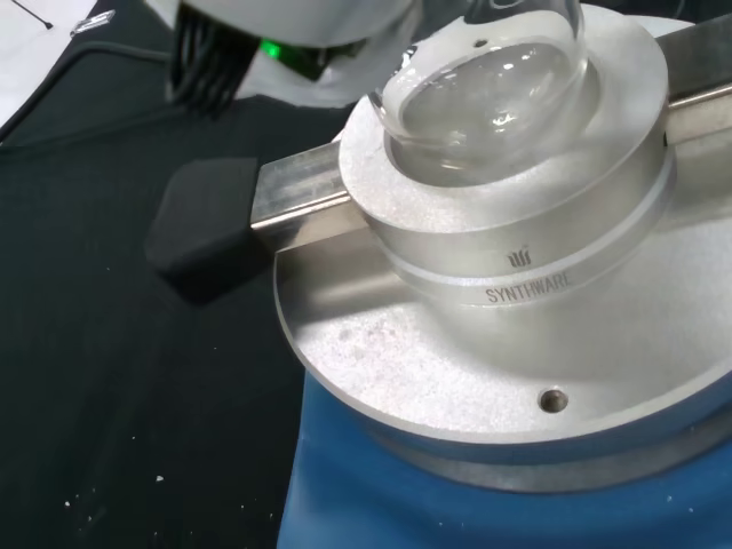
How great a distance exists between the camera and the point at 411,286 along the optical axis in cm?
17.9

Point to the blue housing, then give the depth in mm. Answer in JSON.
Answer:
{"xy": [480, 516], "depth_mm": 169}

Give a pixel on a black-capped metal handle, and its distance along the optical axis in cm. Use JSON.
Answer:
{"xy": [241, 211], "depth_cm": 18.9}

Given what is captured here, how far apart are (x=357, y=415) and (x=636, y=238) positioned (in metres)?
0.08

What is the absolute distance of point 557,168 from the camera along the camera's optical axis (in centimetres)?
14.7

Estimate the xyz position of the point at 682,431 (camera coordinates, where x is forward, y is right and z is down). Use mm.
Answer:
(152, 67, 34)

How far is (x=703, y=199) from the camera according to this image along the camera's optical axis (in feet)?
0.53

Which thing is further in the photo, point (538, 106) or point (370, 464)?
point (370, 464)

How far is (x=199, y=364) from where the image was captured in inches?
13.01

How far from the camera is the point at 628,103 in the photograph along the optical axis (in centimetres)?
15.0

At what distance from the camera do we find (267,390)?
305mm

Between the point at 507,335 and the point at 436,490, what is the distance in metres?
0.05

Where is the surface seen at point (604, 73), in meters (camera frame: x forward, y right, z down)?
(0.159, 0.053, -0.046)

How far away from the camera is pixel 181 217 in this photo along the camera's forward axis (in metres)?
0.20

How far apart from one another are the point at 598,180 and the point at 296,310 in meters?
0.09

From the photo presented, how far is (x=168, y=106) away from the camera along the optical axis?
49.8 cm

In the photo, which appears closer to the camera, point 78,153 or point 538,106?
point 538,106

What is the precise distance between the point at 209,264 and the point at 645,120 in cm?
11.1

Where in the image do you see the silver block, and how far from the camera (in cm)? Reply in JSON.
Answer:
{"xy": [515, 229], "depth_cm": 14.7}

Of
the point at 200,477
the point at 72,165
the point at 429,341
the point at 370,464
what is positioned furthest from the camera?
the point at 72,165
